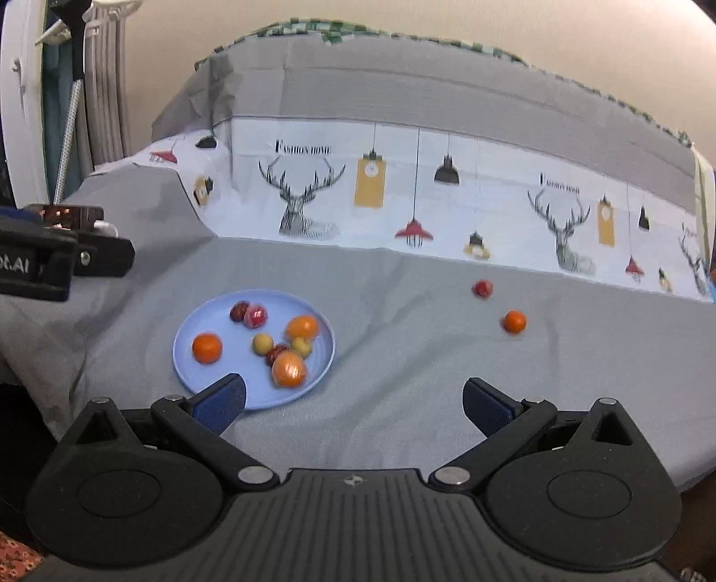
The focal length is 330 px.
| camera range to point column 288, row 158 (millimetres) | 699 |
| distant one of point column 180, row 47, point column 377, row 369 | point column 180, row 47 |
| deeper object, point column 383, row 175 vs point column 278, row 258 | point column 383, row 175 |
